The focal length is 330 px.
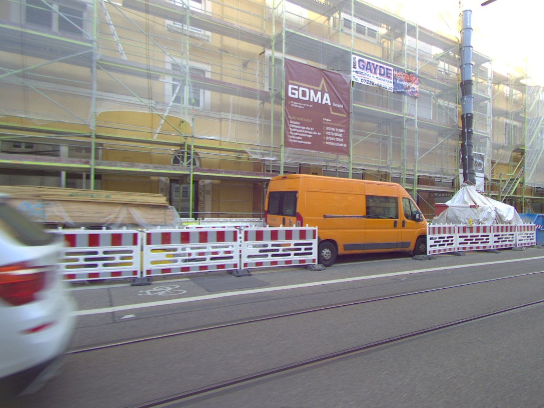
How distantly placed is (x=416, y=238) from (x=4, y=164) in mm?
11790

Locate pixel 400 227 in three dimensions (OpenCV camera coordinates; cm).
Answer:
(411, 73, 1051)

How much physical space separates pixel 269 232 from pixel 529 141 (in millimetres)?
20144

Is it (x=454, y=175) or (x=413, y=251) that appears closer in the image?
(x=413, y=251)

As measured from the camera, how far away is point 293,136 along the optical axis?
11.8 m

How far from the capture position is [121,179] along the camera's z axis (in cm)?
1090

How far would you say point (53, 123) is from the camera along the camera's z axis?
10.0 meters

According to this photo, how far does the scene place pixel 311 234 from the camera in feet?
28.8

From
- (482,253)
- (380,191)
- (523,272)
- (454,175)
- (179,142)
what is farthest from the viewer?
(454,175)

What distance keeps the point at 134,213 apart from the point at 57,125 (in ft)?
14.6

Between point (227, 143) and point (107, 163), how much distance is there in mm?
4495

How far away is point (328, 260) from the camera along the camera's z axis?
9.15 m

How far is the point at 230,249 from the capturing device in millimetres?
10197

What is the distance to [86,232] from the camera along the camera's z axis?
239 cm

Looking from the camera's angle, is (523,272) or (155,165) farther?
(155,165)

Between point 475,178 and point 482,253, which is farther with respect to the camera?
point 475,178

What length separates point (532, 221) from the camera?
1556 centimetres

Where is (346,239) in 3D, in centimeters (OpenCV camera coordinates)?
(213, 97, 941)

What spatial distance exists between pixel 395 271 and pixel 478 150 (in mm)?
17343

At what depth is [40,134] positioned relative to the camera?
991 centimetres

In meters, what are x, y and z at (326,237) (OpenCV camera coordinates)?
(1.51, 0.87, 9.06)

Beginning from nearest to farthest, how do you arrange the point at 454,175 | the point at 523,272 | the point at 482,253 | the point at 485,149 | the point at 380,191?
the point at 523,272 < the point at 380,191 < the point at 482,253 < the point at 454,175 < the point at 485,149

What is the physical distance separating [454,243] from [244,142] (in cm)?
838
